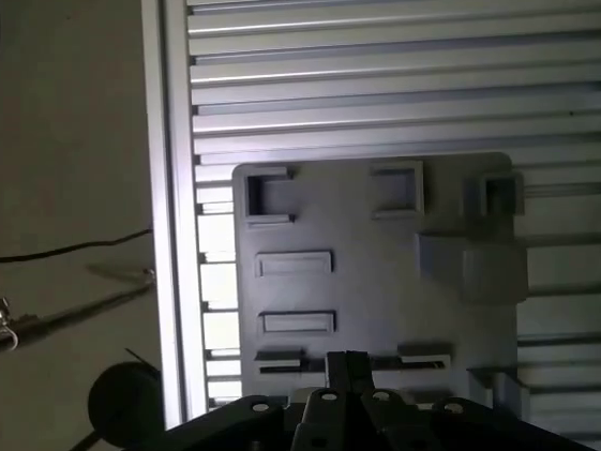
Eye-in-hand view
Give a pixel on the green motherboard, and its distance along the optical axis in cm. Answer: not found
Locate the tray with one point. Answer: (x=376, y=255)
